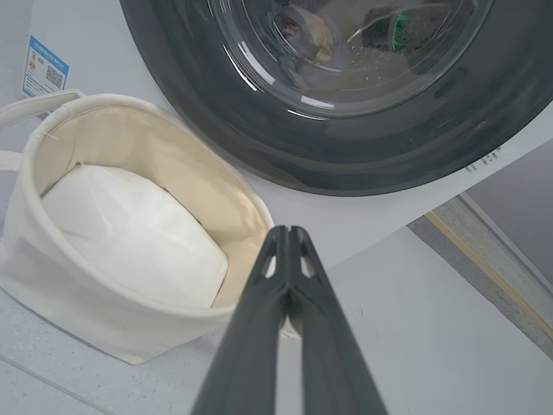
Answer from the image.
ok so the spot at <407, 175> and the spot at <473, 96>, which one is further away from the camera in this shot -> spot at <407, 175>
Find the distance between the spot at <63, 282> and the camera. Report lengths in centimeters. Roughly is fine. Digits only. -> 34
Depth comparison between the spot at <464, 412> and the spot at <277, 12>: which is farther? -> spot at <464, 412>
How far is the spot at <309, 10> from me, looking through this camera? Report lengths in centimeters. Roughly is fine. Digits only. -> 38
